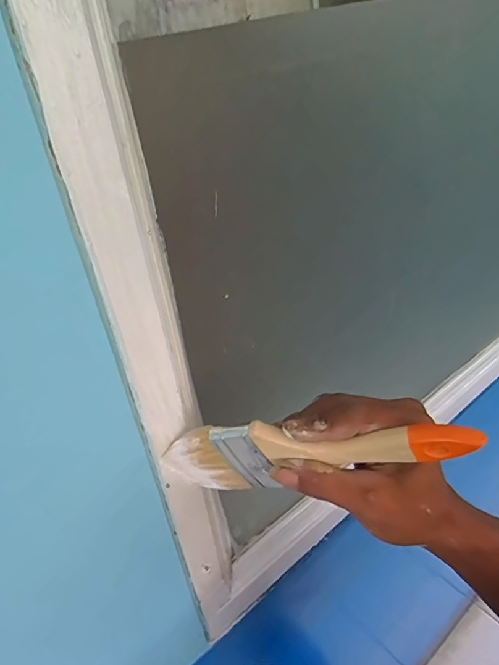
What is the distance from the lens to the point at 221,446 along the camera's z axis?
1.059 feet

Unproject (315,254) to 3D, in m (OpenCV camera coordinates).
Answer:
(0.128, -0.152, 0.930)

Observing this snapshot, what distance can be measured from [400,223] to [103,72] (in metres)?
0.717

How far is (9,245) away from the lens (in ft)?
1.417

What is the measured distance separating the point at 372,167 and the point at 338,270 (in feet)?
0.701

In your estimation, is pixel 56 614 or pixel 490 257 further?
pixel 490 257

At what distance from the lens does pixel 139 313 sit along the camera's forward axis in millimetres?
289

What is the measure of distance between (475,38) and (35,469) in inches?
26.45

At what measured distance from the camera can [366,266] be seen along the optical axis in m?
0.941

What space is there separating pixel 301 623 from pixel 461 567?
1229mm

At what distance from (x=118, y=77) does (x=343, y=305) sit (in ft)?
2.591

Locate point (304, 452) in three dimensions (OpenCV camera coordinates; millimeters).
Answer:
(35, 77, 307)

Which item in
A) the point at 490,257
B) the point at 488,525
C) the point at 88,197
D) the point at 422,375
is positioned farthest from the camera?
the point at 422,375

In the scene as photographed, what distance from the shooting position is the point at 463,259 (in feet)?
2.844

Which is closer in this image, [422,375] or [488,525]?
[488,525]

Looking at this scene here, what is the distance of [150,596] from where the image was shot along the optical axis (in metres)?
0.530

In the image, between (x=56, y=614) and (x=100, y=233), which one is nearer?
(x=100, y=233)

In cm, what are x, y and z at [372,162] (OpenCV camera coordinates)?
(20.5, -28.6, 80.6)

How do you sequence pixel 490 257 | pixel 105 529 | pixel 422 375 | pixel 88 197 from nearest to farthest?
pixel 88 197 → pixel 105 529 → pixel 490 257 → pixel 422 375

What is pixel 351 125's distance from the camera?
2.481 ft

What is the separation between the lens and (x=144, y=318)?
293mm

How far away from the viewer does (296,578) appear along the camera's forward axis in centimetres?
143.3

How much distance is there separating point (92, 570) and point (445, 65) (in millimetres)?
724
